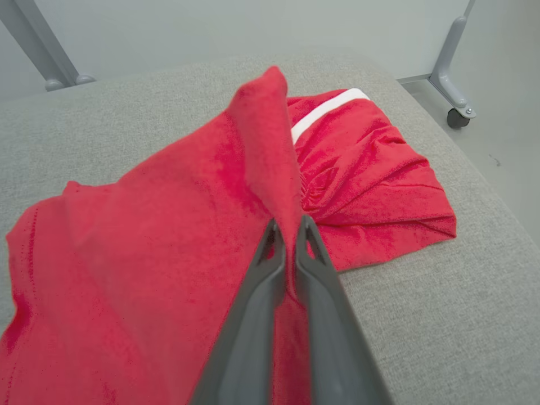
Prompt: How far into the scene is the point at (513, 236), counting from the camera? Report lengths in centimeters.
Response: About 21 centimeters.

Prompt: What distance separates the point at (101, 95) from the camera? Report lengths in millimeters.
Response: Depth: 309 millimeters.

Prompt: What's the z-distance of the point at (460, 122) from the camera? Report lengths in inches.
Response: Looks like 34 inches.

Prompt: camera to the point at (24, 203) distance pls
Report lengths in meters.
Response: It's roughly 0.23 meters from the lens.

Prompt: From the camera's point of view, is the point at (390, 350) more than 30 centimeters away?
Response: nope

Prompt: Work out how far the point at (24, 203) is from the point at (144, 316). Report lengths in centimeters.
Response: Approximately 17 centimeters.

